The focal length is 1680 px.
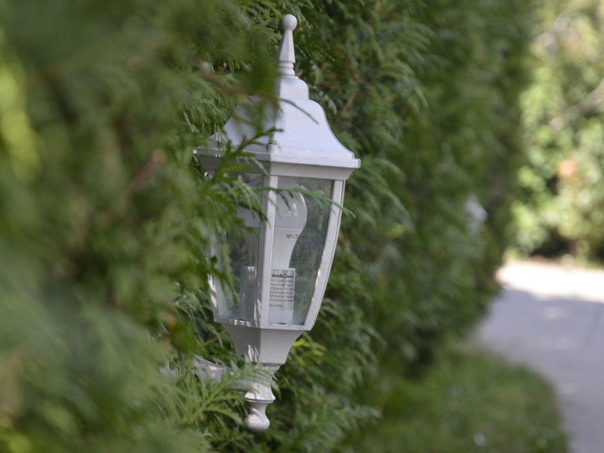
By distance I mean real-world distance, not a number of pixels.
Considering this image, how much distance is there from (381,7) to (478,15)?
5085 mm

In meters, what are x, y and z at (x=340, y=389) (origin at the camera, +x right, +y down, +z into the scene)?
(0.17, 0.70, 7.25)

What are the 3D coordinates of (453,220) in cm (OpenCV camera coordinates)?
(104, -4, 1162)

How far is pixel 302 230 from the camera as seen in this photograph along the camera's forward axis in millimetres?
4250

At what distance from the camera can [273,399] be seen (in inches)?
175

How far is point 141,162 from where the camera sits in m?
2.26

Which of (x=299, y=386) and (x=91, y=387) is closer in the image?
(x=91, y=387)

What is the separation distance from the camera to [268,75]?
2599mm

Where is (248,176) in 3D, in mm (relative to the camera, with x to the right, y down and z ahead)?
(-130, -123, 4109)

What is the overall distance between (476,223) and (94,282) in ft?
41.1

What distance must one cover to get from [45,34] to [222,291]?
95.8 inches

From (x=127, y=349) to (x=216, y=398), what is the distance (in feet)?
6.44

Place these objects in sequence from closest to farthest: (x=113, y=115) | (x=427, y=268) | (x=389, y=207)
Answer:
(x=113, y=115) < (x=389, y=207) < (x=427, y=268)

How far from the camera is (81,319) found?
209 centimetres

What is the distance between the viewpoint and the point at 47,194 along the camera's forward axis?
6.32 feet

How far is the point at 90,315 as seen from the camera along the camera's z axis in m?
2.06

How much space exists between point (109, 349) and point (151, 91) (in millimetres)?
334

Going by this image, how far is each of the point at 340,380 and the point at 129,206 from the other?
496 centimetres

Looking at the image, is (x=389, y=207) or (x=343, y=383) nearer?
(x=343, y=383)

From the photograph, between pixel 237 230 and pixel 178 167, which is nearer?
pixel 178 167

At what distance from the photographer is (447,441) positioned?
416 inches

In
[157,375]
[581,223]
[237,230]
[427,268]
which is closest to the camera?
[157,375]

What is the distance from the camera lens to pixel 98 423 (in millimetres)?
2267
